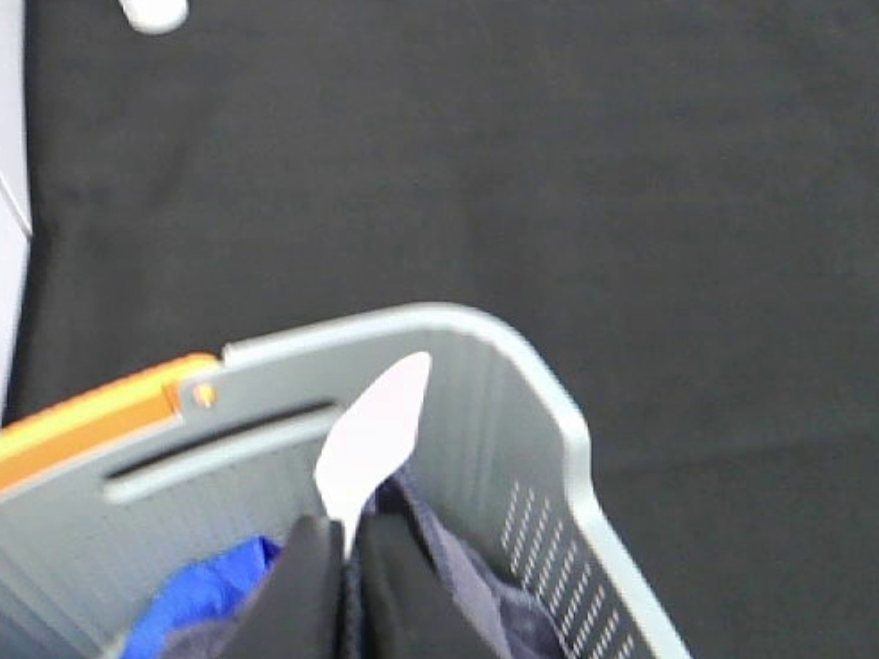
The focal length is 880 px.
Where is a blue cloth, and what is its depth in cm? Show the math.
Location: (209, 588)
Opposite edges: (120, 658), (272, 541)
Apparent span = sqrt((272 - 120)**2 + (658 - 541)**2) = 192 px
Physical span ~ 9.7 cm
Distance = focal length * physical span / apparent span = 880 * 9.7 / 192 = 44.5 cm
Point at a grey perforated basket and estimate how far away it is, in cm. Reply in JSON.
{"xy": [47, 570], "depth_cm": 40.6}
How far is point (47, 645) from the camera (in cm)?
42.8
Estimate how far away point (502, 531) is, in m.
0.439
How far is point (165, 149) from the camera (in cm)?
71.6
